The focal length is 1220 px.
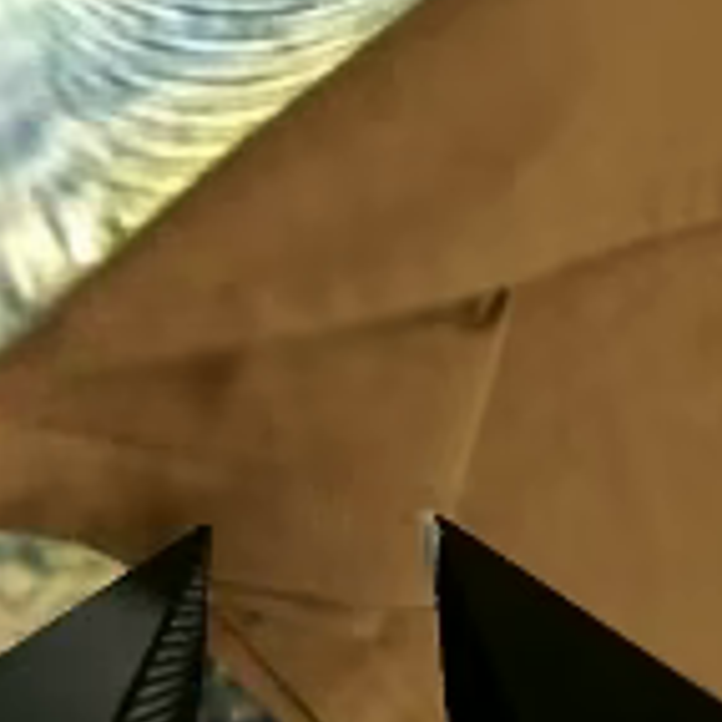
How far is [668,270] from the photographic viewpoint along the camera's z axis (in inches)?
9.88

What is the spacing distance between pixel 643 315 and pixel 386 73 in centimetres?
7.8

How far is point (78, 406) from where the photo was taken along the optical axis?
0.22m

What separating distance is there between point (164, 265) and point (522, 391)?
0.265ft

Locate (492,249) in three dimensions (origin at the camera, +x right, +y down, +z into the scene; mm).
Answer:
(25, -21, 232)

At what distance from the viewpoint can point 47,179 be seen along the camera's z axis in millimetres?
203

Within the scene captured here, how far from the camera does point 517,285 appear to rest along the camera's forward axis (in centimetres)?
23.9

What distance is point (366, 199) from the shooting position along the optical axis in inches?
8.64

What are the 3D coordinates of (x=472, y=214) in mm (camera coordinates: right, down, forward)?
(21, -27, 228)

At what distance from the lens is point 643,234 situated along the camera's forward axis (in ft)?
0.80

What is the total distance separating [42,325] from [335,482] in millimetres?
64

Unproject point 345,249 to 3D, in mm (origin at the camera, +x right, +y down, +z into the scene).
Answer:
(-3, -20, 220)

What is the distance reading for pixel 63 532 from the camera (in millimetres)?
223

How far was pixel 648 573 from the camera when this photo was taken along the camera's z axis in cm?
27.8

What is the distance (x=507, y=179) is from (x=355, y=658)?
10.6 centimetres

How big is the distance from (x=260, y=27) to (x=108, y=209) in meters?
0.04

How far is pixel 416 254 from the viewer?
22.5 cm

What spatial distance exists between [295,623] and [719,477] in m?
0.10
